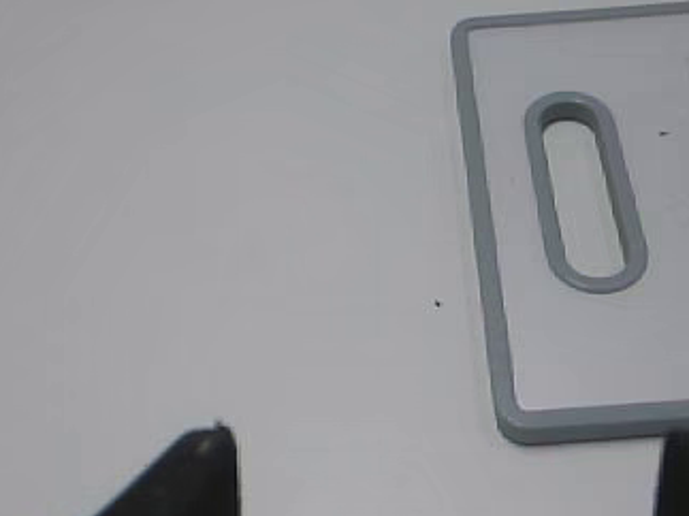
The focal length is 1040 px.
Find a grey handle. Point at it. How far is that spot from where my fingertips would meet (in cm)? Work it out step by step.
Where the fingertips would meet: pixel (447, 513), depth ≈ 12.0 cm
Grey handle: pixel (557, 107), depth ≈ 46.5 cm
Forward = object depth − fingertip depth = 46.5 − 12.0 = 34.5 cm
Right of the fingertips ≈ 5.5 cm
Down from the fingertips ≈ -8.7 cm
Distance = √(forward² + right² + down²) = √(34.5² + 5.5² + (-8.7)²) = 36.0 cm
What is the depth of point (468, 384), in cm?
38.3
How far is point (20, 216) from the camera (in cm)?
44.1
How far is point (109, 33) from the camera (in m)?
0.515
